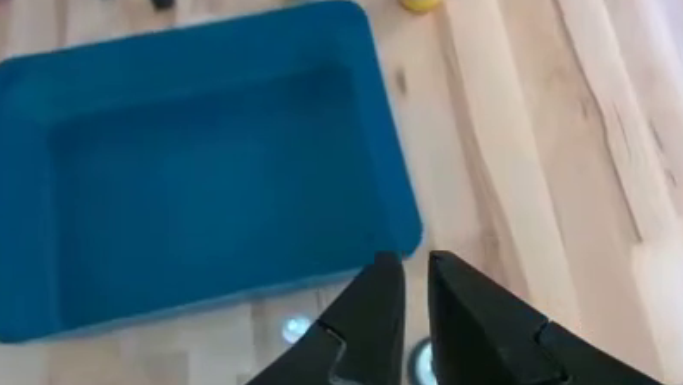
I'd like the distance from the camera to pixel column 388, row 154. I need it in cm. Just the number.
38.5
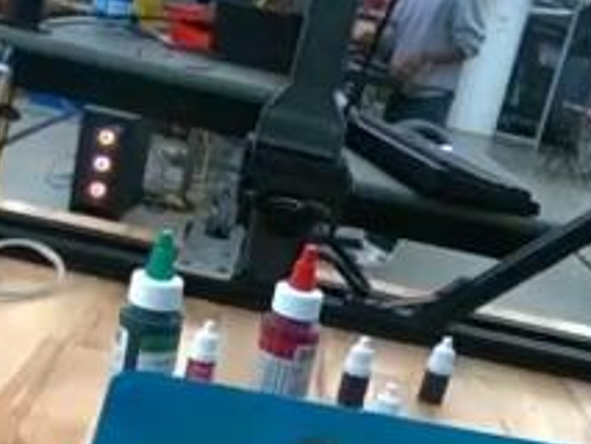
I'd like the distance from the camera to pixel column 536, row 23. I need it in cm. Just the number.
443.1
